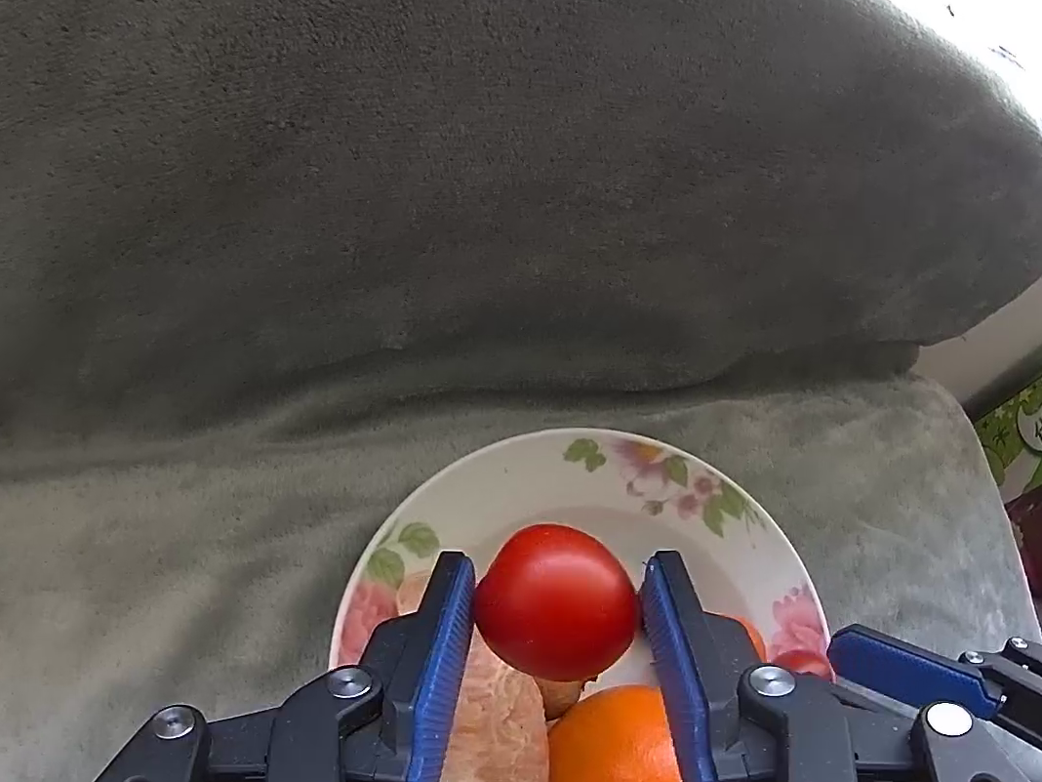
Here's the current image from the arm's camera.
**How wide is the round red tomato at <552, 603>, so I know how far to open the claw? Use centimeters. Reply in plain English.**
Approximately 2.9cm.

**Estimate how far from the lens the grey backrest is. Use centimeters. Reply in plain English.**
Somewhere near 10.6cm.

**I want to know how far the round red tomato at <552, 603> is from the camera. Use centimeters. Reply in plain English.**
It's roughly 9.9cm from the lens.

**Work out how far the grey fleece blanket at <281, 145> is from the camera's viewpoint. Use centimeters. Reply in plain English.**
Close to 12.4cm.

**What's the as-the-crow-flies distance from the grey fleece blanket at <281, 145> to the grey backrest at <227, 97>? Use centimeters. Reply in plain English.**
roughly 2.0cm

